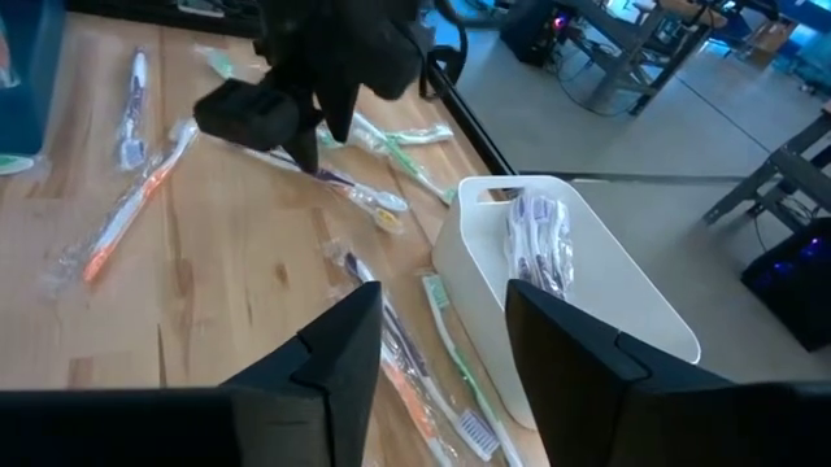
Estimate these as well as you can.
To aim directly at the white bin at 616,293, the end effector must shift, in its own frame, down.
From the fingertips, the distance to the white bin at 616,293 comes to 30.7 centimetres.
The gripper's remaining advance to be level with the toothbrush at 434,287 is 22.0 centimetres.
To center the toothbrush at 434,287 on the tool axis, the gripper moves 0.7 centimetres right and 11.4 centimetres down.
